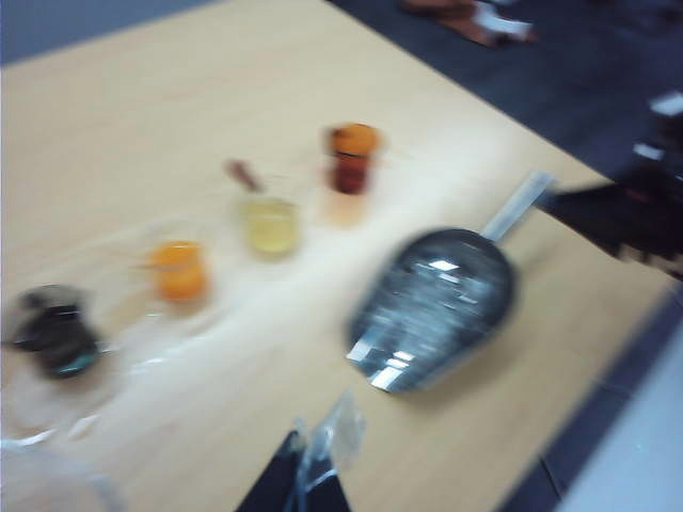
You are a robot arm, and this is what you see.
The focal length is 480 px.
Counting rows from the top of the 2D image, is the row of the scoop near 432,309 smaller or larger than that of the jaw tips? Smaller.
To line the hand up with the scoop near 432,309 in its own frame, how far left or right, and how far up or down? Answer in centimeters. Right 8.3 cm, then down 18.2 cm.
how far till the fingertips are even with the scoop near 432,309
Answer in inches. Approx. 12.1 in.
